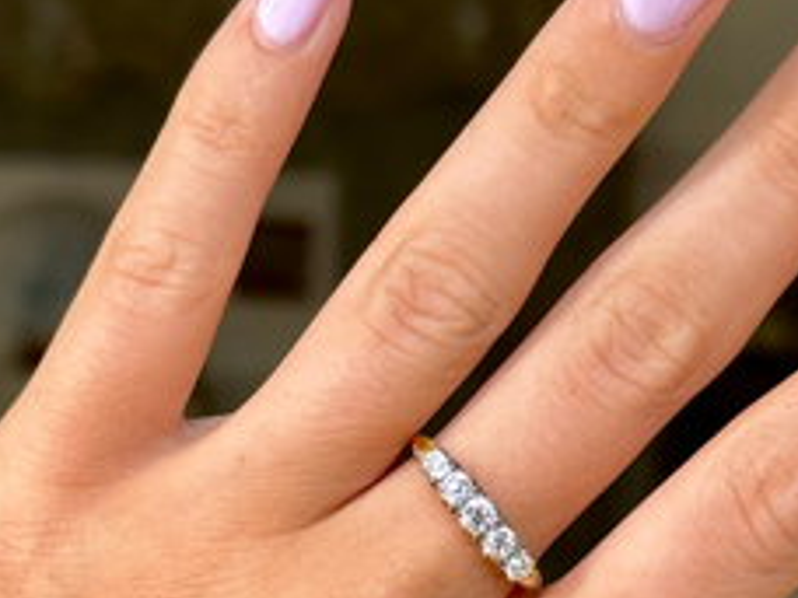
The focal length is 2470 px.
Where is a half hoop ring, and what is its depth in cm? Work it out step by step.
Location: (477, 515)
Edges: (418, 438), (537, 589)
Span in the image = √((537 - 418)² + (589 - 438)²) = 192 px
Physical span ≈ 1.9 cm
Depth = focal length × physical span / span in the image = 2470 × 1.9 / 192 = 24.4 cm
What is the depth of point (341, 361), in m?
0.246
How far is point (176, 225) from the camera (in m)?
0.248
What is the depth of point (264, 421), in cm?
24.4
